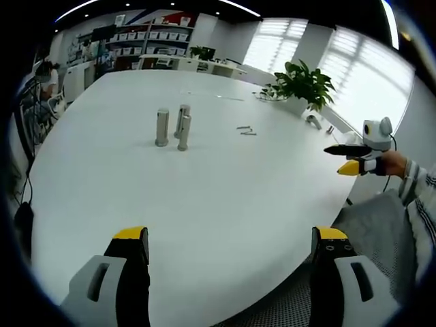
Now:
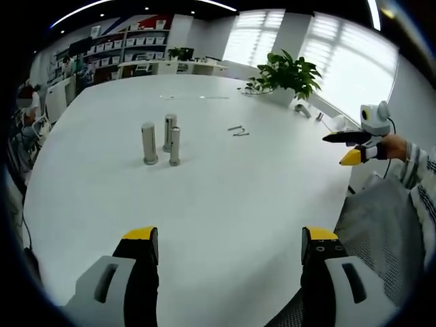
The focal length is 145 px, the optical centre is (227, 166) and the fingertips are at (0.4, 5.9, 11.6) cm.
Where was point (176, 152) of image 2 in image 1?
[185, 138]
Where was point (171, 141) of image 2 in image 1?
[182, 127]
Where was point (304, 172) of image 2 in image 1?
[305, 177]
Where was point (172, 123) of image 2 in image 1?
[185, 112]
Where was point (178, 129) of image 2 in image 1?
[189, 117]
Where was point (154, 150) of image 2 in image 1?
[165, 134]
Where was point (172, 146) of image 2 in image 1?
[182, 132]
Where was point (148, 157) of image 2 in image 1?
[159, 140]
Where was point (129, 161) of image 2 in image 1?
[140, 141]
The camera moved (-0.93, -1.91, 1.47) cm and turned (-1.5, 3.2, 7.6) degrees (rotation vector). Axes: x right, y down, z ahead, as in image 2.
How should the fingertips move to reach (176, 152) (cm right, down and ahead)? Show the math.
In image 1: (185, 138)
Lens distortion: small
With the camera's turn undone = (185, 138) rotated by (1.5, -3.2, -7.6) degrees = (172, 140)
Parallax in y = 140 - 152 = -12 px
Pixels from centre = 140 - 166 = -26 px
Depth = (focal length * move down - pixels from centre * move ahead) / parallax = (145 * (-1.91) - (-26) * 1.47) / (-12) = (-276.95 - (-38.22)) / (-12) = -238.73 / (-12) = 19.9 cm
Right of the camera ≈ -7.4 cm
Down from the camera ≈ -2.1 cm
From the fingertips = (right, down, depth) - fingertips = (-7.4, -2.1, 19.9) - (0.4, 5.9, 11.6) = (-7.8, -8.0, 8.3) cm
Would the fingertips close on that exact spot? no
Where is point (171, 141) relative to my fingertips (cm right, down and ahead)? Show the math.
In image 1: (182, 127)
Lens distortion: small
With the camera's turn undone = (182, 127) rotated by (1.5, -3.2, -7.6) degrees = (167, 129)
Parallax in y = 129 - 141 = -12 px
Pixels from centre = 129 - 166 = -37 px
Depth = (focal length * move down - pixels from centre * move ahead) / parallax = (145 * (-1.91) - (-37) * 1.47) / (-12) = (-276.95 - (-54.39)) / (-12) = -222.56 / (-12) = 18.5 cm
Right of the camera ≈ -7.7 cm
Down from the camera ≈ -3.5 cm
From the fingertips = (right, down, depth) - fingertips = (-7.7, -3.5, 18.5) - (0.4, 5.9, 11.6) = (-8.1, -9.4, 6.9) cm
Would the fingertips close on that exact spot? no
